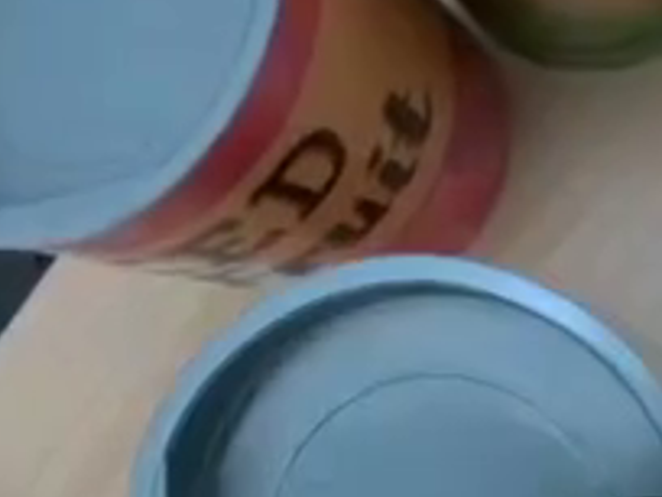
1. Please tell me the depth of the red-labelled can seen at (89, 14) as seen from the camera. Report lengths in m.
0.140 meters
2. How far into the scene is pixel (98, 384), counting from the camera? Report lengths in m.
0.225 meters
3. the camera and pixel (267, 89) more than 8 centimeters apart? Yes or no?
Yes
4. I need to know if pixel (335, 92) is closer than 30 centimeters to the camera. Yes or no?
Yes
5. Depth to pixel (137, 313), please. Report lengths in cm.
22.5 centimeters
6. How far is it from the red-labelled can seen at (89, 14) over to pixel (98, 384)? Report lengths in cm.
10.3 centimeters
